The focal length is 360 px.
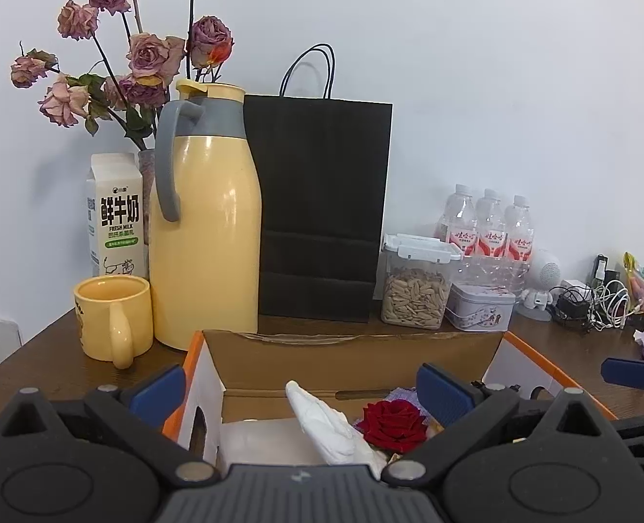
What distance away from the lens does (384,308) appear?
545 mm

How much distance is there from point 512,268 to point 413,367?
372mm

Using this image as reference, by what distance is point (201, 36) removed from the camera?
14.78 inches

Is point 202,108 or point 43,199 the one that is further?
point 43,199

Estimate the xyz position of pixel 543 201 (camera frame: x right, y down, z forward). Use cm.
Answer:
(45.3, -12.6, 63.4)

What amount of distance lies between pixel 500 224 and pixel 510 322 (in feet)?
0.588

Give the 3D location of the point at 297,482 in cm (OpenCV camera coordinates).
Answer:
(-0.4, 3.9, 5.5)

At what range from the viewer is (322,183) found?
50.9 cm

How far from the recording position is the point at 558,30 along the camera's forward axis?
1.778 feet

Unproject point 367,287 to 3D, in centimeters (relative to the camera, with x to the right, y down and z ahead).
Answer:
(6.8, 3.9, 53.8)

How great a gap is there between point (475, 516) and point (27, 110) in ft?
2.982

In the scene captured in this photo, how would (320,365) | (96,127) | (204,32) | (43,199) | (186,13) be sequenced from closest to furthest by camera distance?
(320,365) < (204,32) < (96,127) < (186,13) < (43,199)

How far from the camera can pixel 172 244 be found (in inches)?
14.56

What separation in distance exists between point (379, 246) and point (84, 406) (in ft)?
1.561

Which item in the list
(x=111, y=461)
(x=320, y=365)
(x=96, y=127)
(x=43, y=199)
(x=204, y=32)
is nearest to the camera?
(x=111, y=461)

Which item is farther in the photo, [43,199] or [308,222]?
[43,199]

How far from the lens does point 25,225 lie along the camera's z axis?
60.2cm

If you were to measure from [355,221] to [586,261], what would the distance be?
0.581 metres

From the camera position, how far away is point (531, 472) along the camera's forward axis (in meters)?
0.052

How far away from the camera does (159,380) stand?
4.27 inches

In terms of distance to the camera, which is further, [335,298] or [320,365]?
[335,298]

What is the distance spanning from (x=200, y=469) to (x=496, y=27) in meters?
0.795

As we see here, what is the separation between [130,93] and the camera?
1.239 ft
